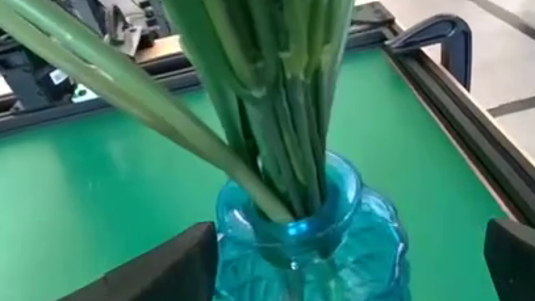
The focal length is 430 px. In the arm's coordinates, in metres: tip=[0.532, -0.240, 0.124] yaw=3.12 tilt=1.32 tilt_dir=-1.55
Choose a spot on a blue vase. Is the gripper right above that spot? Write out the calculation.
Blue vase: pixel (308, 292)
Where the gripper would land: (348, 244)
Offset right in the image ≈ -0.012 m
Offset up in the image ≈ -0.008 m
Image right, in the arm's axes = (cos(yaw), sin(yaw)) = (cos(3.12), sin(3.12)) = (-1.000, 0.022)
Image up, in the arm's axes = (-sin(yaw), cos(yaw)) = (-0.022, -1.000)
Move = offset right × image right + offset up × image up = -0.012 × (-1.000, 0.022) + (-0.008) × (-0.022, -1.000) = (0.012, 0.008) m
Target = tip + move = (0.532, -0.240) + (0.012, 0.008) = (0.544, -0.232) m
Distance to move = √(0.012² + 0.008²) = 0.014 m
Lined up (within 0.02 m)? 0.014 < 0.02, so yes
